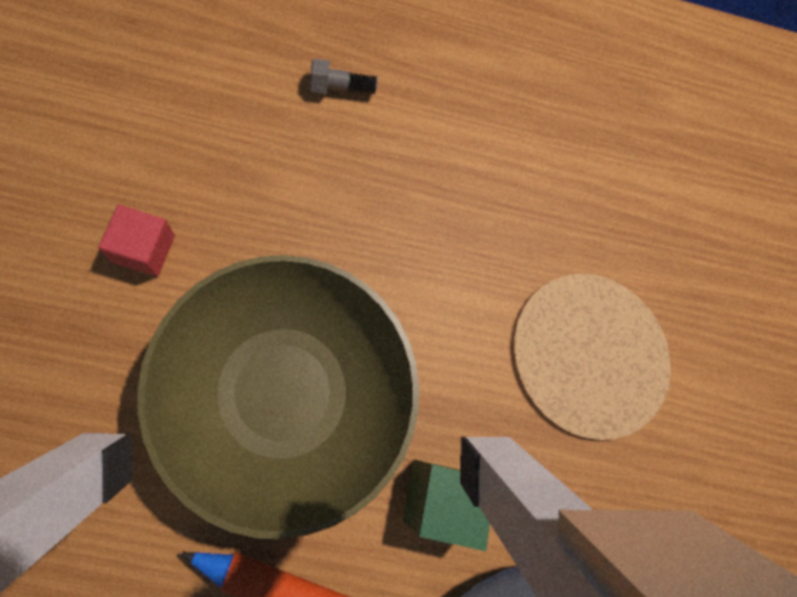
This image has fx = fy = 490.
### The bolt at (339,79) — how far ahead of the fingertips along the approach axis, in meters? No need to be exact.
Still 0.16 meters.

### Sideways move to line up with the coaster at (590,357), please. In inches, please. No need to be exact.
Estimate: 6 inches to the right.

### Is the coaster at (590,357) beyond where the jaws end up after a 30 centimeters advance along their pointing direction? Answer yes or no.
No.

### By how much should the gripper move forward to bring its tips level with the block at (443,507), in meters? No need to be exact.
0.09 meters forward.

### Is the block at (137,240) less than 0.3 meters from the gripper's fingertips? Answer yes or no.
Yes.

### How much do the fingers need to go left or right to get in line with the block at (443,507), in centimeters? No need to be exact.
I'd say 6 centimeters to the right.

